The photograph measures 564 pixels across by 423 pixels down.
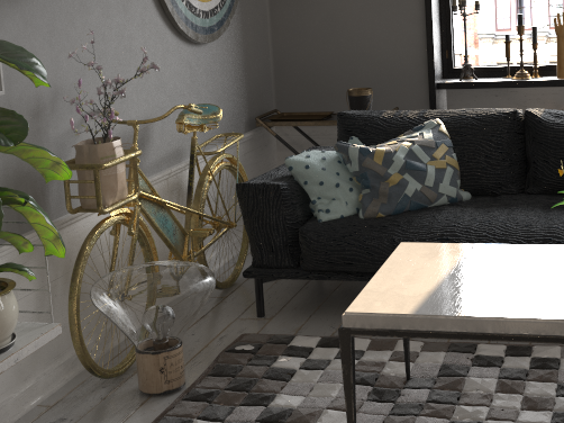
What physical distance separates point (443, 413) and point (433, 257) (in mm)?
498

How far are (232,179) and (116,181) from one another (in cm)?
168

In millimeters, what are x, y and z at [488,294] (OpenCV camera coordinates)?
(587, 236, 2825)

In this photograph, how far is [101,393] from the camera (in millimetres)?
3713

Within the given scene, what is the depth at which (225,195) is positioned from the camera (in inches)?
206

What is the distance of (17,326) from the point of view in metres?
3.27

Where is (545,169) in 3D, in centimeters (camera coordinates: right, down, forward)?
(116, -18, 430)

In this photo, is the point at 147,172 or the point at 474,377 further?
the point at 147,172

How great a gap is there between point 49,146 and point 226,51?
5.53 feet

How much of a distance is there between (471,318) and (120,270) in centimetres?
147

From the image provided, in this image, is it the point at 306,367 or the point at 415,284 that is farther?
the point at 306,367

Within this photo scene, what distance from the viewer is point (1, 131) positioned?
287 cm

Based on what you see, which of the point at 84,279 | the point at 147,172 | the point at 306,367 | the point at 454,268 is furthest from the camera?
the point at 147,172

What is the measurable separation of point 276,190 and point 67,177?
3.93ft

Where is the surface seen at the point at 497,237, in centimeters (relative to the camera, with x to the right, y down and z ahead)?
(85, 11, 391)

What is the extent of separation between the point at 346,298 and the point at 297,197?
1.76 feet

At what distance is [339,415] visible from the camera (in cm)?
329

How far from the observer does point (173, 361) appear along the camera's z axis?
3.62 meters

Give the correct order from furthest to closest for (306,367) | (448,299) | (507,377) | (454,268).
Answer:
(306,367) → (507,377) → (454,268) → (448,299)

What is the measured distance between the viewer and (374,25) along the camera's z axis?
218 inches

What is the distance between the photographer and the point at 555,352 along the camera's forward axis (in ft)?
11.9

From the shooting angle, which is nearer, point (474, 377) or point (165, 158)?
point (474, 377)

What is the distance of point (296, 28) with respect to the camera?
5.70 metres
